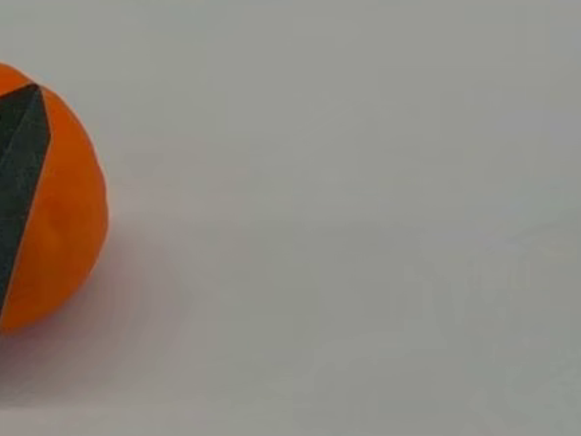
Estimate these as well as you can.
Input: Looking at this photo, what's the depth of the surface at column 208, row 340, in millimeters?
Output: I'd say 249 mm.
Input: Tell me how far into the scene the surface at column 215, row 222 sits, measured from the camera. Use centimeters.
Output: Roughly 28.6 cm from the viewpoint.
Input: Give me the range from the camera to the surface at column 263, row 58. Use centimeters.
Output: 35.8 cm.
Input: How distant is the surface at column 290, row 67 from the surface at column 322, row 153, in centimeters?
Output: Straight line: 5.8 cm.
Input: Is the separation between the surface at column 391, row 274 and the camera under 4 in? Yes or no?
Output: no
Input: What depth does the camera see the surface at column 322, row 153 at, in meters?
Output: Looks like 0.310 m.
